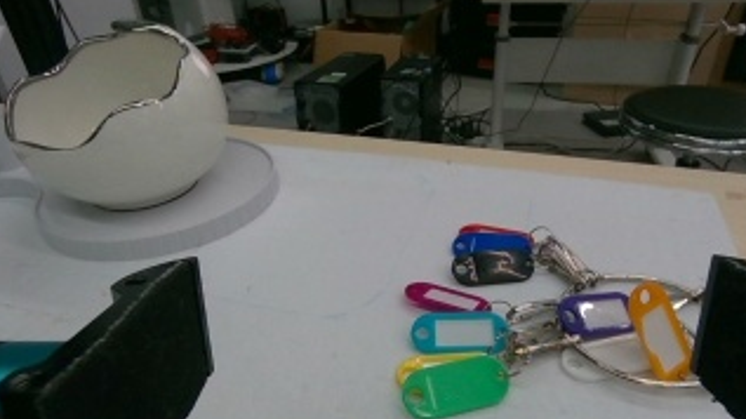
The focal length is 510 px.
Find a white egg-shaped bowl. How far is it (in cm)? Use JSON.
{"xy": [116, 118], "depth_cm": 28.4}
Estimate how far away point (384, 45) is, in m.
2.266
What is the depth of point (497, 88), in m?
1.753
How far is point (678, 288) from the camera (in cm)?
27.7
